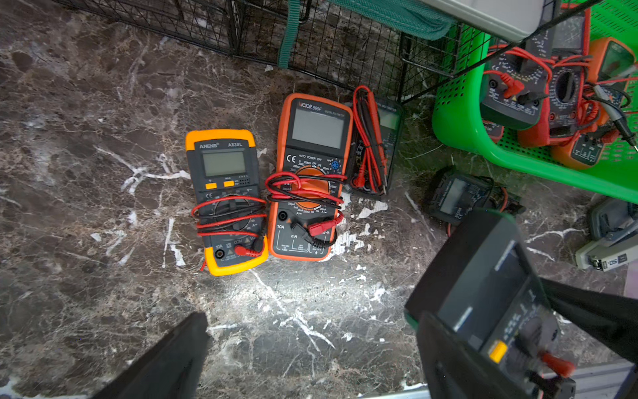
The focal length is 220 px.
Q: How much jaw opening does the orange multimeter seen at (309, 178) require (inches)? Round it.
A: The physical width of the orange multimeter seen at (309, 178) comes out to 3 in.
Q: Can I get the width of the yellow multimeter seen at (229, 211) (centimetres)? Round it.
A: The yellow multimeter seen at (229, 211) has a width of 6 cm.
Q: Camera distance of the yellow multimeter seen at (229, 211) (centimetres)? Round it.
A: In camera coordinates, the yellow multimeter seen at (229, 211) has a depth of 22 cm.
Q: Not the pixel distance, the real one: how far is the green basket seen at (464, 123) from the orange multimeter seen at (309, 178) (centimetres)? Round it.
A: The estimated distance from the orange multimeter seen at (309, 178) to the green basket seen at (464, 123) is 18 cm.
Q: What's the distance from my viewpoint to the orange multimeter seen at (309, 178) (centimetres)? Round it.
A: Relative to the camera, the orange multimeter seen at (309, 178) sits at a depth of 24 cm.
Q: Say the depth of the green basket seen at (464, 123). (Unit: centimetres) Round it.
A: Measured from the camera, the green basket seen at (464, 123) is 24 cm away.
